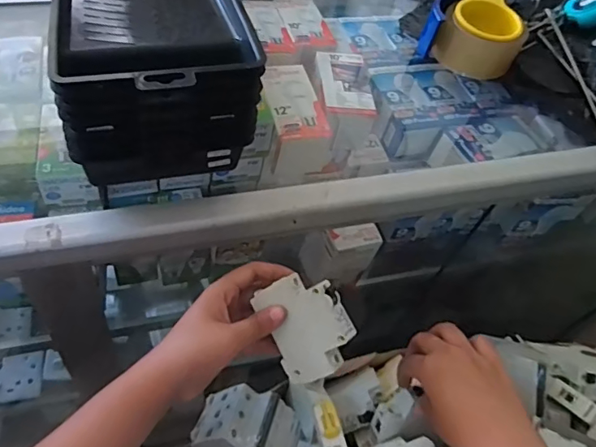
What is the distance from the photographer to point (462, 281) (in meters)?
1.083

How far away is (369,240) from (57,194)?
0.362m

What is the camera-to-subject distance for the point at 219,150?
0.412 meters

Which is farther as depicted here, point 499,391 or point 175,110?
point 499,391

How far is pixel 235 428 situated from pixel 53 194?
312mm

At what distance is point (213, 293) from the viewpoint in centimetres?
39.0

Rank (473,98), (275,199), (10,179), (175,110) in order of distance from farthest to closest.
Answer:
(473,98) → (10,179) → (275,199) → (175,110)

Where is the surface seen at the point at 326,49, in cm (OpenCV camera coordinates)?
(3.5, -23.0, 62.5)

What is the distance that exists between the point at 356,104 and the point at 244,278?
27.3cm

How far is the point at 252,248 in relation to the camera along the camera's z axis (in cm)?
59.7

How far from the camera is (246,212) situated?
440mm

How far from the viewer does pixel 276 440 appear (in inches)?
17.50

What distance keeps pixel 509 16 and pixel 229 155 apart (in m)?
0.404

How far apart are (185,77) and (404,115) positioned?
1.301 feet

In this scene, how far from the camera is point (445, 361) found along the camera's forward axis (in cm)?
41.6

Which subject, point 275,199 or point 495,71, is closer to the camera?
point 275,199

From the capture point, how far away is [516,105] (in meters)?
0.695

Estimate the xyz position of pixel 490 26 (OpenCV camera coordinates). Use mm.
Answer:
(229, -240, 591)

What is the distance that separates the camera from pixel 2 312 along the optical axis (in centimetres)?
78.1

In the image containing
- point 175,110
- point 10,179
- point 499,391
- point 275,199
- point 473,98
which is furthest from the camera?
point 473,98

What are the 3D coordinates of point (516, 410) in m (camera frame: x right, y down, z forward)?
(0.150, 0.128, 0.384)

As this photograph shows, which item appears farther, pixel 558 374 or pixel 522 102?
pixel 522 102

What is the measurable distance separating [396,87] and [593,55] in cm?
22.8
